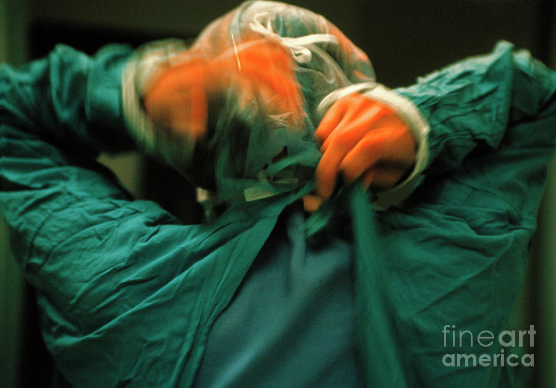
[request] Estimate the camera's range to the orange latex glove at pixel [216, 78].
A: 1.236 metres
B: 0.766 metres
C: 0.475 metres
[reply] C
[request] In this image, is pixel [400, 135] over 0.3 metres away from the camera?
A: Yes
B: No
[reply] A
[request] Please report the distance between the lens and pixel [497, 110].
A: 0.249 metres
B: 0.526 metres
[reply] B
